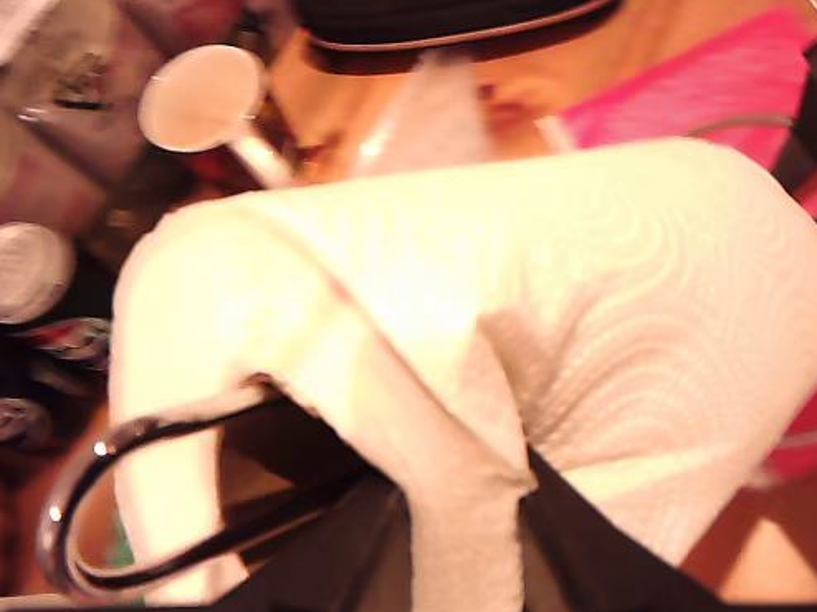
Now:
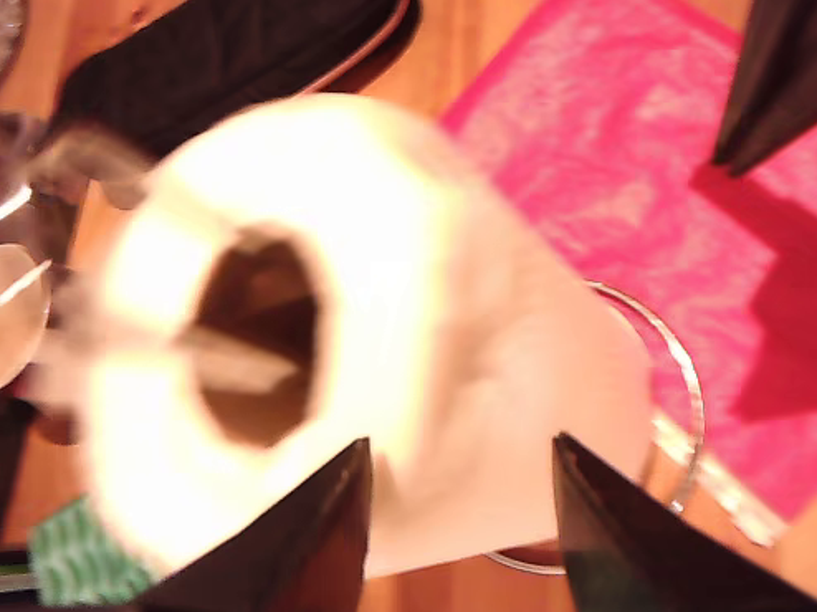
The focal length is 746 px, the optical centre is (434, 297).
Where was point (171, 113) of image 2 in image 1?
[395, 3]
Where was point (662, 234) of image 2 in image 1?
hidden
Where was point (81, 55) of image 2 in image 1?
out of view
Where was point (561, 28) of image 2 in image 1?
[733, 56]
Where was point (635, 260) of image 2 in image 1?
hidden
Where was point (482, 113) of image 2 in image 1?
[643, 97]
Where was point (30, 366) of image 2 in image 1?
[222, 145]
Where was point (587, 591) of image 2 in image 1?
on the gripper
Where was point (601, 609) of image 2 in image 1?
on the gripper
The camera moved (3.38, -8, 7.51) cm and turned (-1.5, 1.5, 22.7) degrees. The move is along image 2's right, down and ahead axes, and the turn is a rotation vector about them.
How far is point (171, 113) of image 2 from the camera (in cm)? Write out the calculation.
Match in image 1: (395, 3)
Lens distortion: small
Without the rotation = (395, 3) rotated by (1.5, -1.5, -22.7) degrees = (259, 22)
Shift in y = 22 - 113 = -91 px
Pixels from centre = 22 - 297 = -275 px
Depth = (focal length * move down - pixels from centre * move ahead) / shift = (746 * (-8) - (-275) * 7.51) / (-91) = (-5968 - (-2065.25)) / (-91) = -3902.75 / (-91) = 42.9 cm
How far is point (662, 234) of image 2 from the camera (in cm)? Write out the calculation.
Match in image 1: hidden, so can't triangulate
Depth ≈ 35.0 cm
